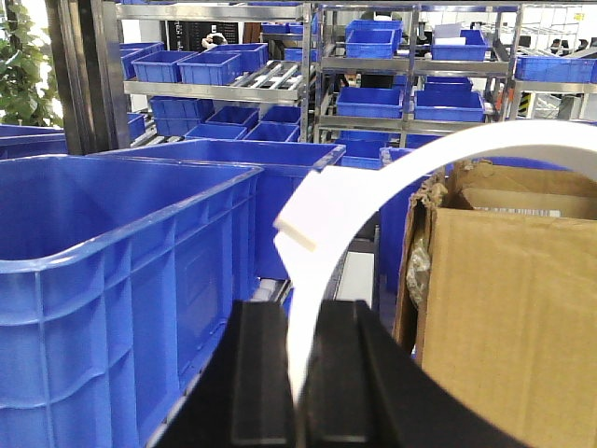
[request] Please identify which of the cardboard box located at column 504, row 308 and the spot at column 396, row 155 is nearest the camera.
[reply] cardboard box located at column 504, row 308
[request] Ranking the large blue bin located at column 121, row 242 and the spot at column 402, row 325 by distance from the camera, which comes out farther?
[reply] spot at column 402, row 325
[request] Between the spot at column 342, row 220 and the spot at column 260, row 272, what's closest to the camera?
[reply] spot at column 342, row 220
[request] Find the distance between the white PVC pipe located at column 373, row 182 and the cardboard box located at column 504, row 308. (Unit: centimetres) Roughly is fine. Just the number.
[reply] 24
